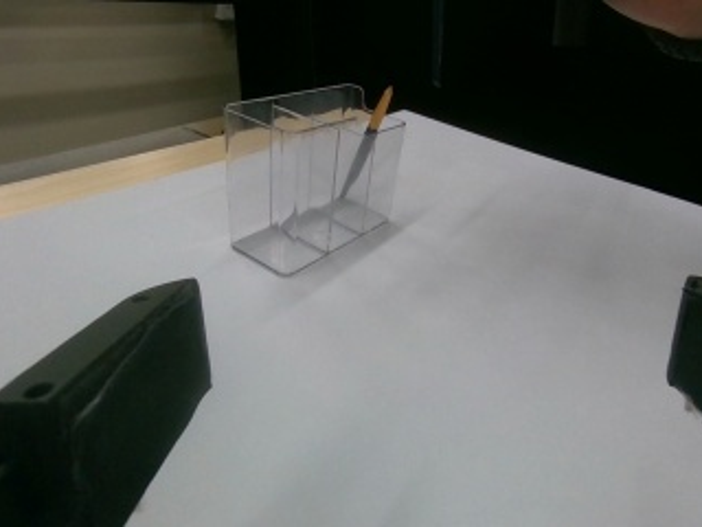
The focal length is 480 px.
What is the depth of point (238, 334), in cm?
27.3
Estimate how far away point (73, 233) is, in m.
0.331
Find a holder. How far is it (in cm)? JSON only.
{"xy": [310, 165], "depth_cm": 29.3}
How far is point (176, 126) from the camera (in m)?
1.683
